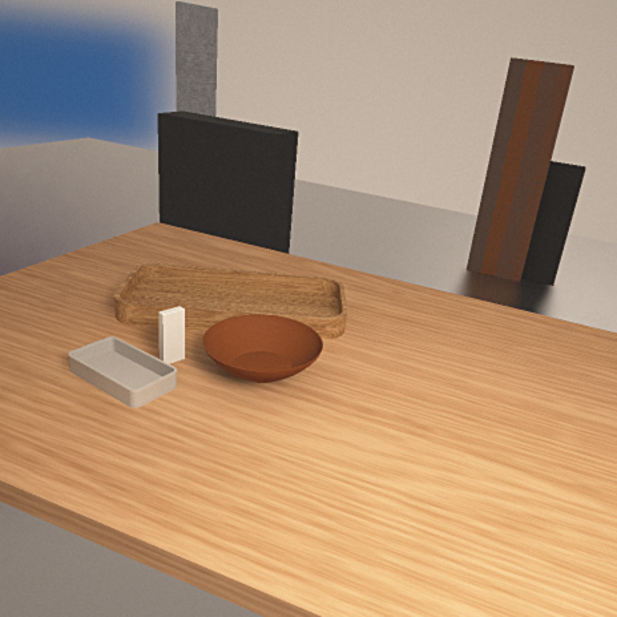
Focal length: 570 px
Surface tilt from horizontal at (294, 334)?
Approx. 48°
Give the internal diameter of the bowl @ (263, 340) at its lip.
Approx. 14cm
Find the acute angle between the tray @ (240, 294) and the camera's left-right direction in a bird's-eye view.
Approx. 0°
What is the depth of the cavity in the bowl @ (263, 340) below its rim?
Approx. 4cm
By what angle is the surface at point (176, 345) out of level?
Approx. 90°
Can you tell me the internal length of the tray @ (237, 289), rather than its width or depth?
Approx. 31cm
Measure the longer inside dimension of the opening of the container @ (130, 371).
Approx. 11cm
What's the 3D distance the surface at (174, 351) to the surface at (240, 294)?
Approx. 21cm
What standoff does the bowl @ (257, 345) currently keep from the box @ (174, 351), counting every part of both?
Approx. 3cm
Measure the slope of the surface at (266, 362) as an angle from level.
Approx. 0°
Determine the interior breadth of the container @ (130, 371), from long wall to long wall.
Approx. 6cm
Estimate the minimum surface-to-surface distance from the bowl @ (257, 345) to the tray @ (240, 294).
Approx. 3cm
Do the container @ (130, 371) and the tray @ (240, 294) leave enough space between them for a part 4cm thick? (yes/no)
Yes
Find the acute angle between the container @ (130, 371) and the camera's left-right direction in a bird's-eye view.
Approx. 36°
